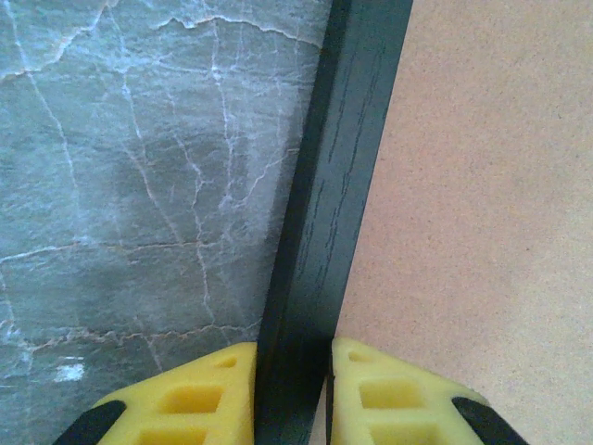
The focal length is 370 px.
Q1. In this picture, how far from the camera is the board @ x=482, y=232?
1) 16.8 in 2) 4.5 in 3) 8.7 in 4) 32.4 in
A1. 2)

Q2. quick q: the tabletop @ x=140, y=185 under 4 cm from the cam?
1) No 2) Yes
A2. 1)

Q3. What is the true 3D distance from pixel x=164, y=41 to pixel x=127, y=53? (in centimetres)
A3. 0.9 cm.

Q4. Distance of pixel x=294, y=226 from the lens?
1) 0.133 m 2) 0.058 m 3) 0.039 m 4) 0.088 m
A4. 4)

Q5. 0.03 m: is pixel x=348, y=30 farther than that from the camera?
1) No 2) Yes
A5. 2)

